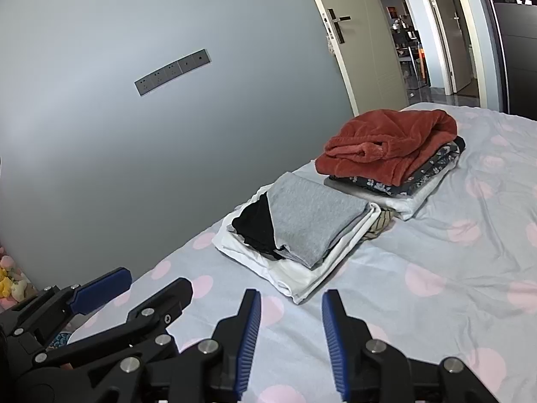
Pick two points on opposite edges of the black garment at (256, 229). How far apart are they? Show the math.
Real size ≈ 7.4 cm
Edges: (239, 234), (272, 226)
Size in pixels = √((272 − 239)² + (234 − 226)²) = 34 px
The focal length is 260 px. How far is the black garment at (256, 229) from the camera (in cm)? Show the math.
Distance = focal length × real size / size in pixels = 260 × 7.4 / 34 = 56.6 cm
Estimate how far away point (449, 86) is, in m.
2.632
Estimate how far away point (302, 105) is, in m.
1.661
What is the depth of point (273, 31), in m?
1.342
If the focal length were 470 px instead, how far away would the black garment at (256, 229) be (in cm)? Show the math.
Distance = focal length × real size / size in pixels = 470 × 7.4 / 34 = 102.3 cm
